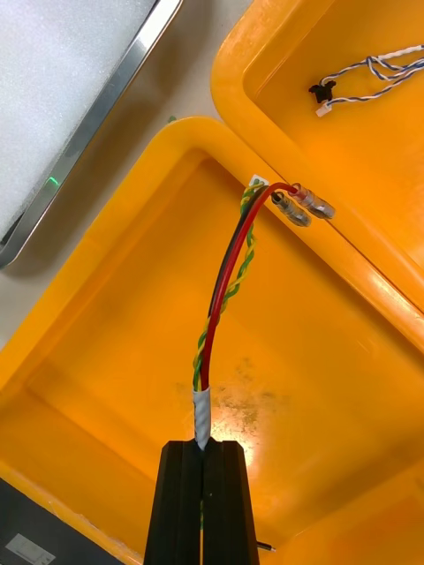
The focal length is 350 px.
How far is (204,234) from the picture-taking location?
0.250 m

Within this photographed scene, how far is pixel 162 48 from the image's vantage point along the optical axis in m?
0.216

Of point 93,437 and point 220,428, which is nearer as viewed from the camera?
point 220,428

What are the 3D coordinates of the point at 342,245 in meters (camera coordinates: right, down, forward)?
(0.070, -0.019, 0.178)

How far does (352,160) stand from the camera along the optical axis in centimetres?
22.1

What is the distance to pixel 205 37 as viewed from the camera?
0.693 ft

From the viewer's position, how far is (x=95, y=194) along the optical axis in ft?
0.827

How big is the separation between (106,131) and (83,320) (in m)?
0.146

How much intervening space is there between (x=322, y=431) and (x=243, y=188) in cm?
21.2

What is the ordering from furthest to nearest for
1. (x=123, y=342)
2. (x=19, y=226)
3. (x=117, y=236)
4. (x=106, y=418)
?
(x=106, y=418) > (x=123, y=342) > (x=19, y=226) > (x=117, y=236)

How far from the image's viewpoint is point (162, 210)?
24.7 cm

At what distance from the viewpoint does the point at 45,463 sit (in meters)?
0.287

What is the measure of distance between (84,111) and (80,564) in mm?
2044

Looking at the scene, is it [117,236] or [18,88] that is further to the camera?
[18,88]

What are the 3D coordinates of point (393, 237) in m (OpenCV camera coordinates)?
(0.127, -0.030, 0.234)

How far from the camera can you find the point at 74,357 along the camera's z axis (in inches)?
11.76

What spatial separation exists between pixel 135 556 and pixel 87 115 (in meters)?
0.329

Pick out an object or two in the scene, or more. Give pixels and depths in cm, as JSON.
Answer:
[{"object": "shiny metal tray", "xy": [107, 100], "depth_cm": 19.8}]
